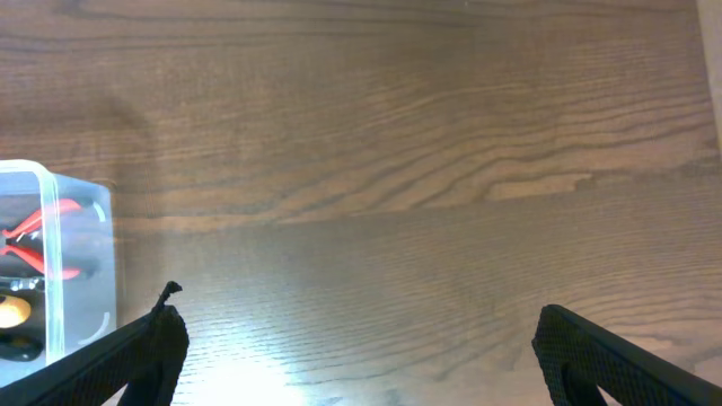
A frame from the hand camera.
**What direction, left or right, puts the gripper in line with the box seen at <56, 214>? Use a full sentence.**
The lateral correction needed for the box seen at <56, 214> is to the left.

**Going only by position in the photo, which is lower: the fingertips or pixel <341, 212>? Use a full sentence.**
The fingertips are lower in the photo.

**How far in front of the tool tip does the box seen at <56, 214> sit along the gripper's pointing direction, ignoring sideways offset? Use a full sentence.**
To be level with the box seen at <56, 214>, the gripper must still advance 173 millimetres.

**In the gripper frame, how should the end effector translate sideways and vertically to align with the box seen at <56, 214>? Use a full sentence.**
To center the box seen at <56, 214> on the tool axis, the gripper moves 230 millimetres to the left and 53 millimetres down.

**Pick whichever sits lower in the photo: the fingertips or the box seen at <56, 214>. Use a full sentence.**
In the photo, the fingertips appear lower than the box seen at <56, 214>.

